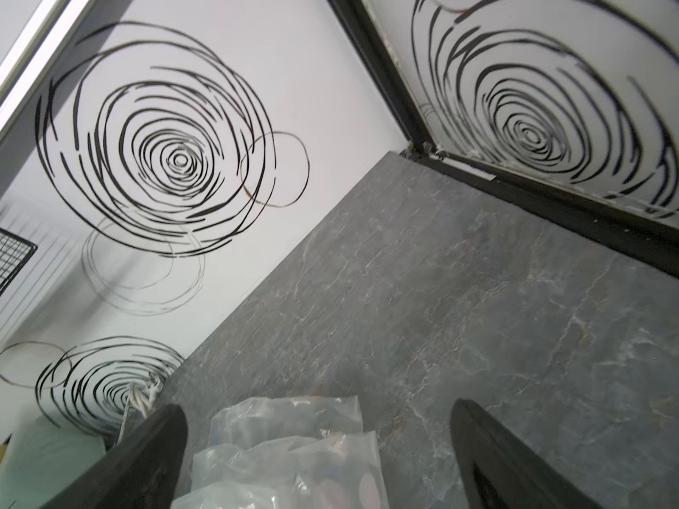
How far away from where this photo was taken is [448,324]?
276mm

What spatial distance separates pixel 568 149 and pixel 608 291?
14.0cm

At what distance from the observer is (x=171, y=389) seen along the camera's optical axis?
554 mm

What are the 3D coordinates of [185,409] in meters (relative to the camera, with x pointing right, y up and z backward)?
(-0.272, -0.254, -0.482)

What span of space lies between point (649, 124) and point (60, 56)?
57.6 centimetres

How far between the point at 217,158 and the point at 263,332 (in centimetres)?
27.3

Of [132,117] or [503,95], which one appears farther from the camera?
[132,117]

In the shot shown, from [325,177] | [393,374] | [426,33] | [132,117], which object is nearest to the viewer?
[393,374]

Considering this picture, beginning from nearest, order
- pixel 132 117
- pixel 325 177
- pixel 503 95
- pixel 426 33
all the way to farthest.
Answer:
pixel 503 95 → pixel 426 33 → pixel 132 117 → pixel 325 177

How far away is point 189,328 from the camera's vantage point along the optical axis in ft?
1.837

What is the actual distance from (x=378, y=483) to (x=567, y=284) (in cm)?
21.1

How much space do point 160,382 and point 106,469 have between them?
0.640 m

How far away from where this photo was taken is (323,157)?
0.491 meters

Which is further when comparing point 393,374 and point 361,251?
point 361,251

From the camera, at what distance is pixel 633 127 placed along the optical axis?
0.223 m

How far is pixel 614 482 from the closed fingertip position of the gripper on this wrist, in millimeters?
185

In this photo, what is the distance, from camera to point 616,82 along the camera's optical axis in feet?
0.689

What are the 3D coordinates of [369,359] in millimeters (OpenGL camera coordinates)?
(31, -105, -309)

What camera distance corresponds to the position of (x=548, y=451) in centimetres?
19.0

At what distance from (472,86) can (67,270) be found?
65.1cm

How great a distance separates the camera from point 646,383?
0.182 metres

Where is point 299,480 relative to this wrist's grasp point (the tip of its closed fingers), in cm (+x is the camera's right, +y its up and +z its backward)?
(-2.6, -12.1, -13.5)

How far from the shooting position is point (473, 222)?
322 millimetres

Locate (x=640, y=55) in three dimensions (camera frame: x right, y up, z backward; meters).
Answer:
(0.184, 0.114, -0.189)

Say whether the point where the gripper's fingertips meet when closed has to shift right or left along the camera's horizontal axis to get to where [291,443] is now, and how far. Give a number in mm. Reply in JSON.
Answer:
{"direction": "left", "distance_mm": 38}

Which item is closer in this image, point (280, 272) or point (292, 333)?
point (292, 333)

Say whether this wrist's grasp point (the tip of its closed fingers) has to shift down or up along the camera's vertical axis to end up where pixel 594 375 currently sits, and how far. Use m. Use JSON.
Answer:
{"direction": "down", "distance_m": 0.022}
